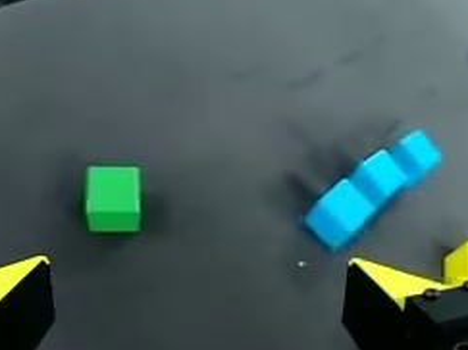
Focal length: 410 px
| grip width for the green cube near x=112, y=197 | 0.033 m |
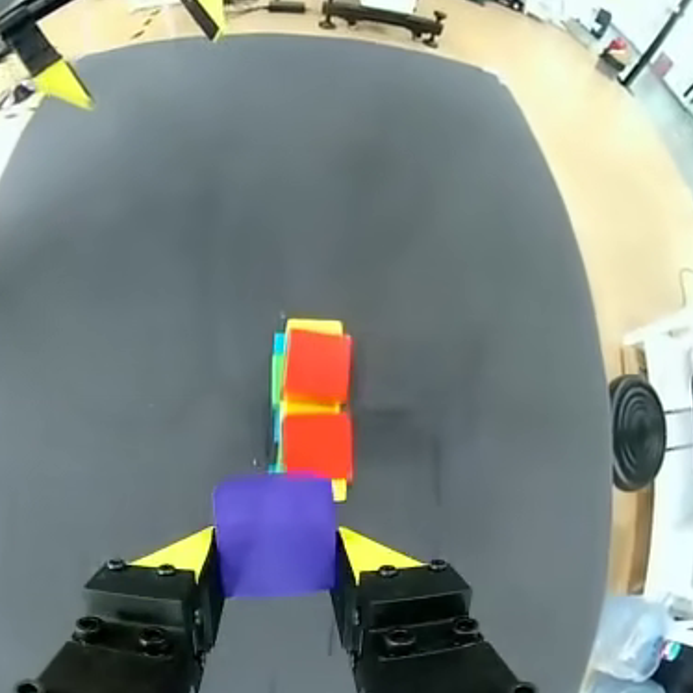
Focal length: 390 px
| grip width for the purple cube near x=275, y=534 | 0.033 m |
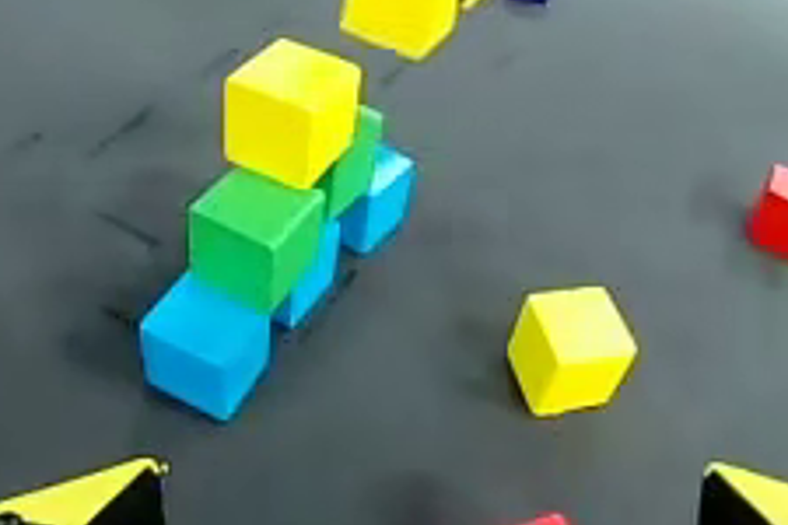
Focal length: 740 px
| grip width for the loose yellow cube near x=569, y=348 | 0.043 m |
